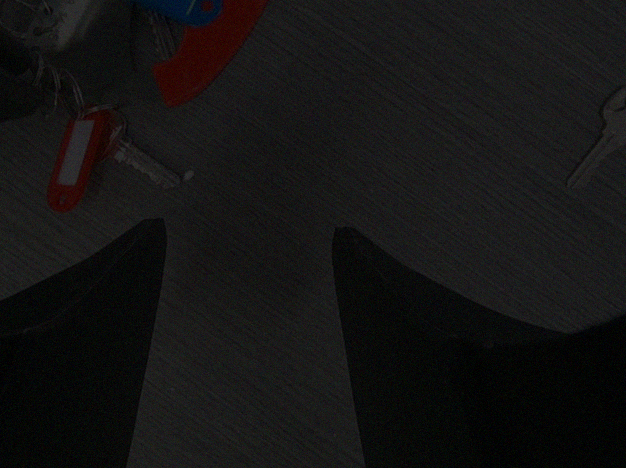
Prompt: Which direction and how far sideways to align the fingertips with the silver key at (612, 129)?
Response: 163 millimeters to the right

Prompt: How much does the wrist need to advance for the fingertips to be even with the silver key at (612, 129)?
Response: About 74 millimeters

